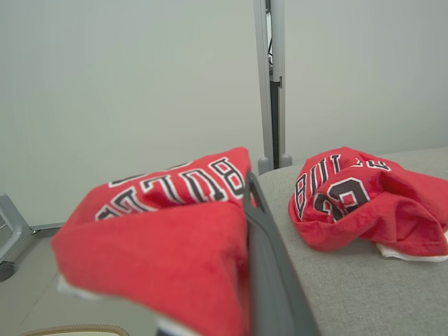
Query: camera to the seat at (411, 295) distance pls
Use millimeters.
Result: ~211 millimeters
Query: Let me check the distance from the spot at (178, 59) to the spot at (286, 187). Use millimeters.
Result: ~472 millimeters
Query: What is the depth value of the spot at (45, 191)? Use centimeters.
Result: ~85.4 centimeters
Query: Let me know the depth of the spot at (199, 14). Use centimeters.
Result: ~59.2 centimeters
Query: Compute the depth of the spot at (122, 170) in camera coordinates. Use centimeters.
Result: ~81.3 centimeters
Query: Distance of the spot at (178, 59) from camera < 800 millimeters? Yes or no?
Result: yes
